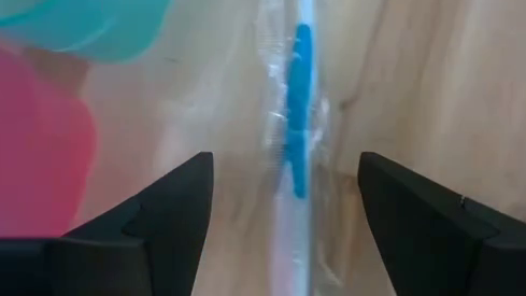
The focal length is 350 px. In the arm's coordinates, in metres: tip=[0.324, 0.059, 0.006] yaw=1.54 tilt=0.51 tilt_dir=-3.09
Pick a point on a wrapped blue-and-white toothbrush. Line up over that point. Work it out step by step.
Wrapped blue-and-white toothbrush: pixel (296, 93)
Where the gripper would land: (290, 166)
Gap right in the image ~ 0.002 m
Gap up in the image ~ 0.027 m
Image right, in the arm's axes = (cos(yaw), sin(yaw)) = (cos(1.54), sin(1.54)) = (0.031, 1.000)
Image up, in the arm's axes = (-sin(yaw), cos(yaw)) = (-1.000, 0.031)
Move = gap right * image right + gap up * image up = 0.002 * (0.031, 1.000) + 0.027 * (-1.000, 0.031) = (-0.027, 0.003) m
Goal = tip + move = (0.324, 0.059) + (-0.027, 0.003) = (0.297, 0.062) m
Distance to move = sqrt((-0.027)**2 + 0.003**2) = 0.027 m
Lined up to begin with (within 0.02 m)? 0.027 >= 0.02, so no
